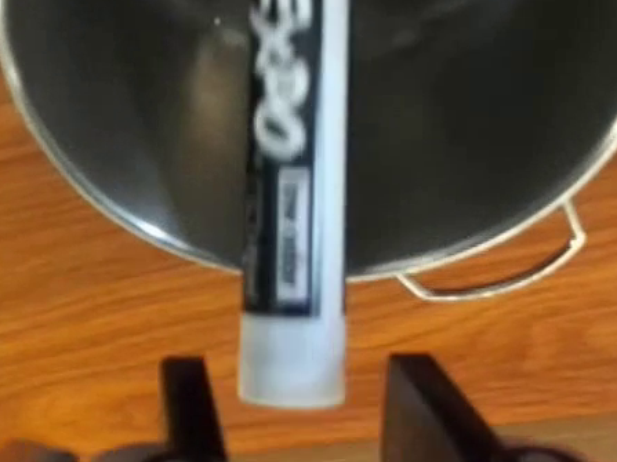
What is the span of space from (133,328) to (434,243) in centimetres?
15.4

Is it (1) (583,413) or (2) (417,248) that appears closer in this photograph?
(2) (417,248)

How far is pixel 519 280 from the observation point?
29.9cm

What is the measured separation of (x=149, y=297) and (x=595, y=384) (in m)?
0.141

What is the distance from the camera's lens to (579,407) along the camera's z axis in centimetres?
34.0

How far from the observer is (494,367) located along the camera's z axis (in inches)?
12.89

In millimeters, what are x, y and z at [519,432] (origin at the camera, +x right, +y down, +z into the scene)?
(69, 67, 348)

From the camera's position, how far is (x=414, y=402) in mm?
162

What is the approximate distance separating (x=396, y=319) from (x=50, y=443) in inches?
5.46

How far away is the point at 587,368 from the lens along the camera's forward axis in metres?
0.328

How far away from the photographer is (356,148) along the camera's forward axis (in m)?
0.206

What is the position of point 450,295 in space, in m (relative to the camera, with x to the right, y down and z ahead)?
(0.040, 0.019, 0.304)

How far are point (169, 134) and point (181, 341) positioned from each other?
0.128 m

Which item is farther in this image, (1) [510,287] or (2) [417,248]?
(1) [510,287]

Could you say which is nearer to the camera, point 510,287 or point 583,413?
point 510,287

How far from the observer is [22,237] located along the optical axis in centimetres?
28.8

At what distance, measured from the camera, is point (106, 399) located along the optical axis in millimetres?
339
